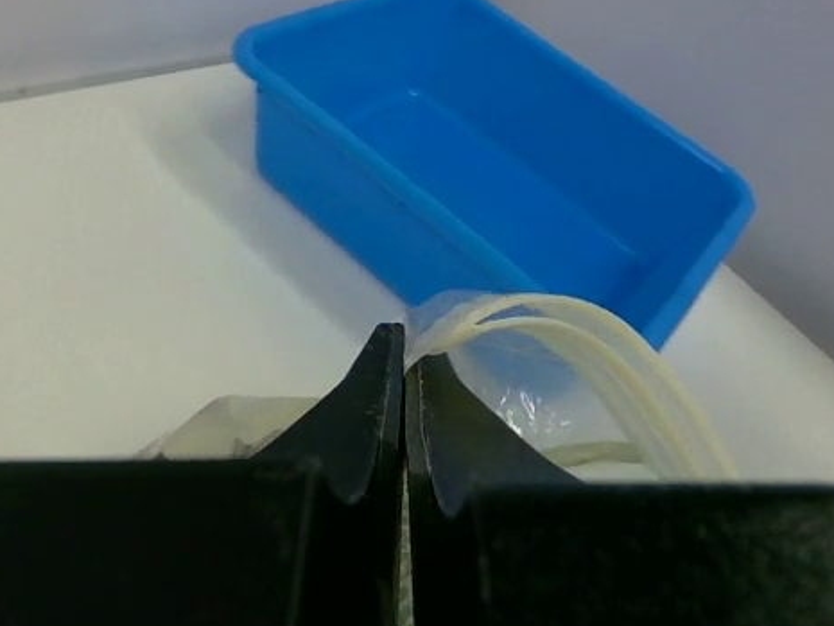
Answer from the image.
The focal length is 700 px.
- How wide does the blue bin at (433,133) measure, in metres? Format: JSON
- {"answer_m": 0.390}
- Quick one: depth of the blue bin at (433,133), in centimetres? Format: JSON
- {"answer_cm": 75.0}
